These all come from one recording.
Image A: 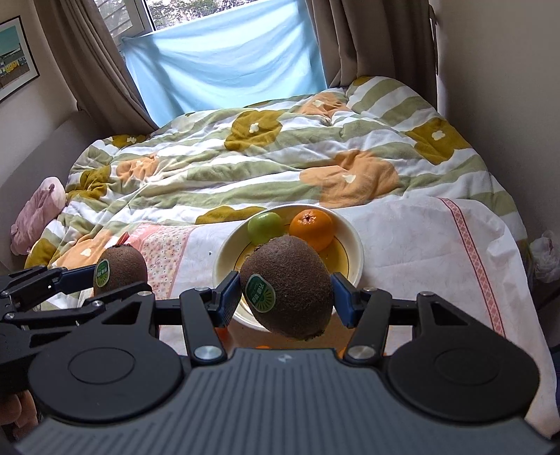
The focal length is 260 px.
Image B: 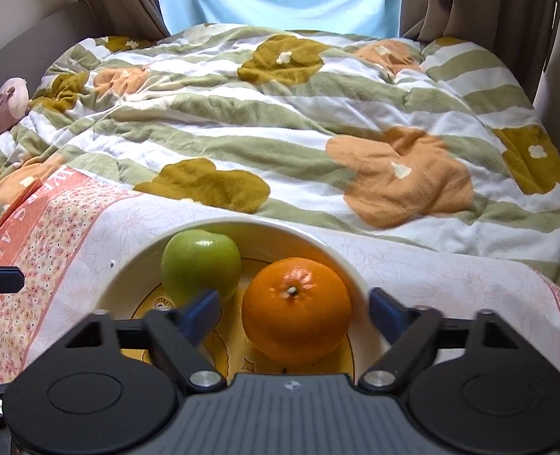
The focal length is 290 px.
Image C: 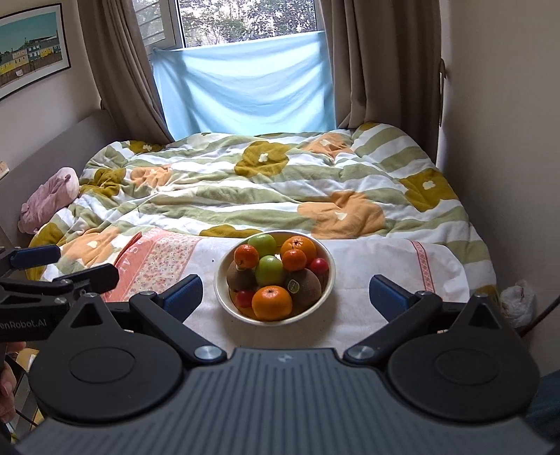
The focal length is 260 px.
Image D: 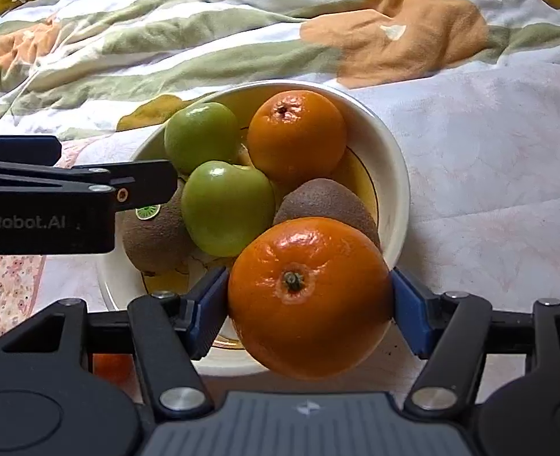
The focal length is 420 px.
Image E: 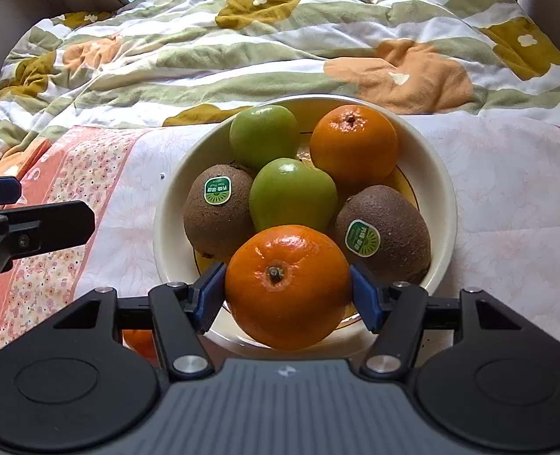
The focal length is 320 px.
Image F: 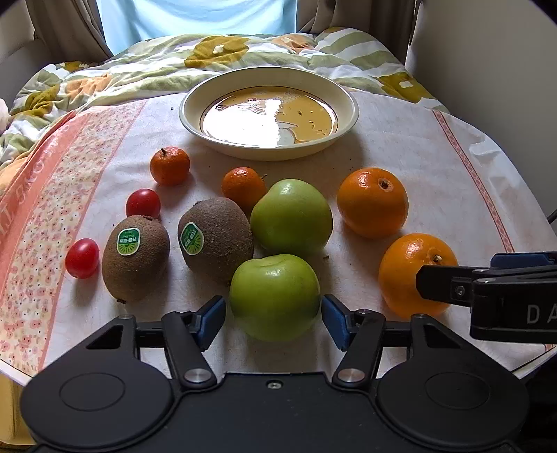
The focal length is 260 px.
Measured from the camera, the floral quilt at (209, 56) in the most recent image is 77.5 centimeters away.
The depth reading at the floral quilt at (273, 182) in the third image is 102.1 centimeters.
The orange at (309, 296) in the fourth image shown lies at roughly 11.8 centimeters from the camera.
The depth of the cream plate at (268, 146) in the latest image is 20.9 centimeters.
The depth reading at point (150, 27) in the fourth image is 75.6 centimeters.
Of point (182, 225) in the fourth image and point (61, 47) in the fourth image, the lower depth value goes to point (182, 225) in the fourth image.
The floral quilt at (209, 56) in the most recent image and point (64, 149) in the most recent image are 75.1 centimeters apart.
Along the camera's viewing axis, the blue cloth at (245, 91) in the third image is 151.9 centimeters out.
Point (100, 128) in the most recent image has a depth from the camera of 30.0 centimeters.
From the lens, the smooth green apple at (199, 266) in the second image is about 17.1 centimeters away.
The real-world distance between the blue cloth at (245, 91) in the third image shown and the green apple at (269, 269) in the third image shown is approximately 143.2 centimeters.
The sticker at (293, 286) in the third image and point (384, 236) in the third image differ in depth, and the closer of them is the sticker at (293, 286) in the third image.
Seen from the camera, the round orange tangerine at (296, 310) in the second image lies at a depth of 14.5 centimeters.
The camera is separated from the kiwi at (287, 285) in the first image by 11.8 centimeters.
